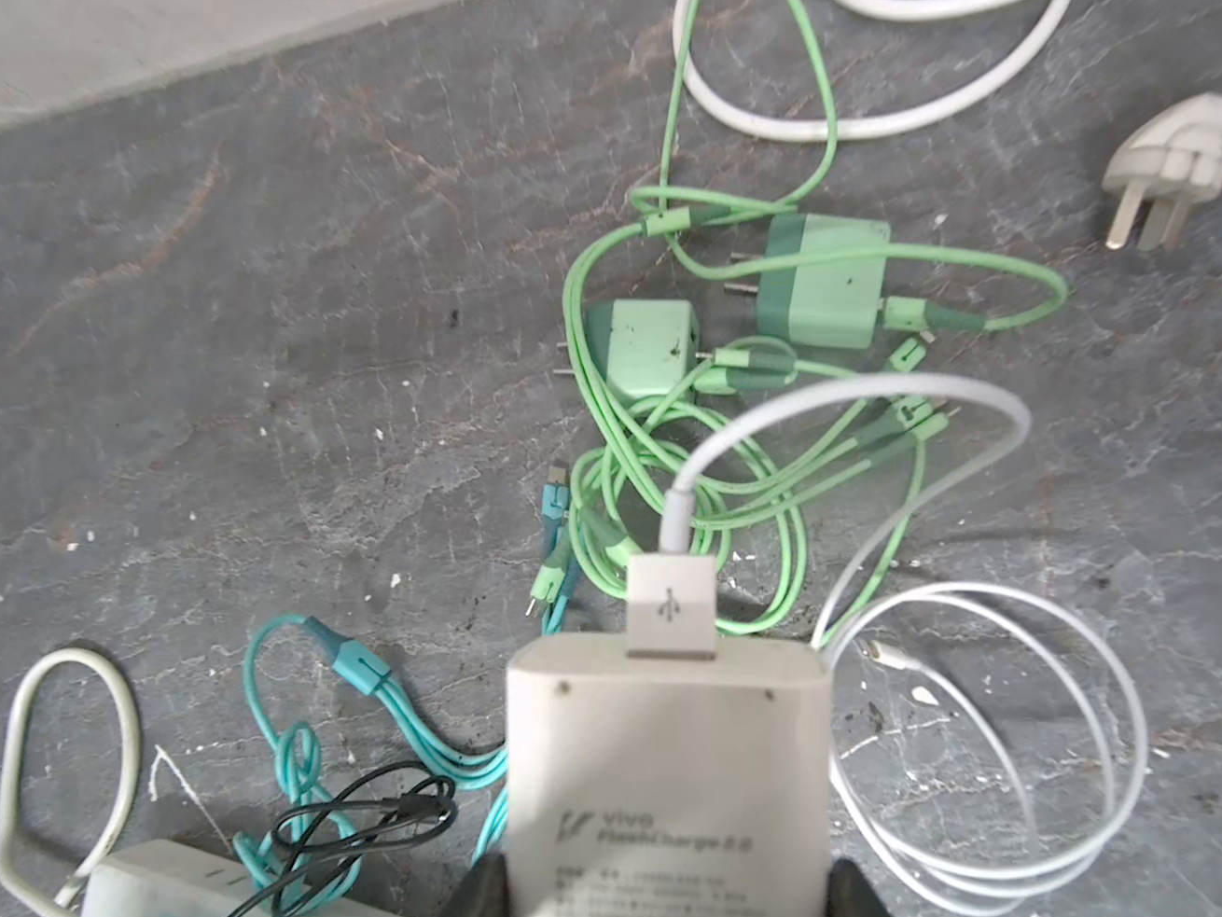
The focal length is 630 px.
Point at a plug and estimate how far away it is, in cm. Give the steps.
Pixel: (1173, 160)
Edge pixels: (1133, 134), (1211, 200)
Apparent span = sqrt((1211 - 1133)^2 + (200 - 134)^2) = 102 px
Actual span: about 3.3 cm
Depth = focal length * actual span / apparent span = 630 * 3.3 / 102 = 20.4 cm
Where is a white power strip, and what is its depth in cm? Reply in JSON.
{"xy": [160, 895], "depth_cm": 26.8}
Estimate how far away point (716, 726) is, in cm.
8.2
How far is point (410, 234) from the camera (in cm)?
32.3
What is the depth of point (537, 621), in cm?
27.4
